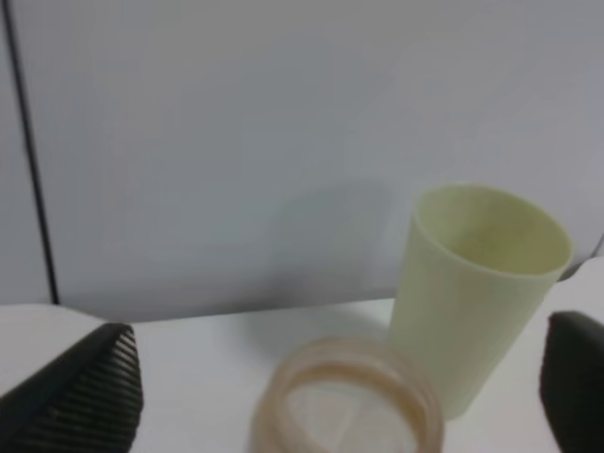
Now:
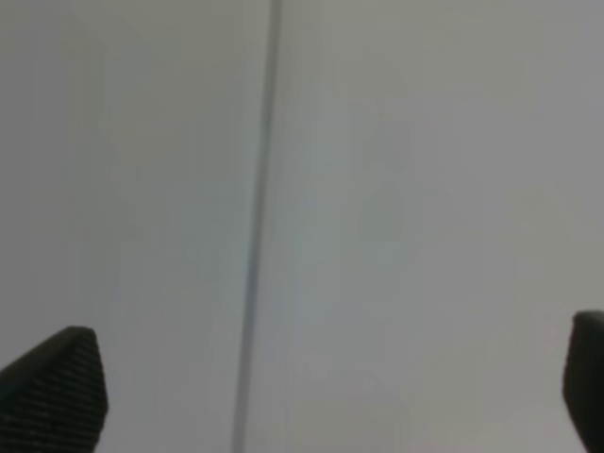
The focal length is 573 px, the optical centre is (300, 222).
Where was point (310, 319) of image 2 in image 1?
out of view
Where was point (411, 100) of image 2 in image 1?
out of view
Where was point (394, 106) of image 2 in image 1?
out of view
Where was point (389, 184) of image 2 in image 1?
out of view
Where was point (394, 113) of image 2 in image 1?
out of view
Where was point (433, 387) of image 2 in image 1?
[394, 33]
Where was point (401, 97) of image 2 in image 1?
out of view
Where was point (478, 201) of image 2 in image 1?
out of view
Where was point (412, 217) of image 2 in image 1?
out of view
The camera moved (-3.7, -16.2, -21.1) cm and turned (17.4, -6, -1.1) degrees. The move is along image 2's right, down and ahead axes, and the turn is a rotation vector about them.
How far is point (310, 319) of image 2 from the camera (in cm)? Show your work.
Match in image 1: out of view, so can't triangulate
Depth by eye ≈ 57.2 cm
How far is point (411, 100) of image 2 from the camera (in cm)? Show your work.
Match in image 1: out of view, so can't triangulate
Depth by eye ≈ 54.0 cm
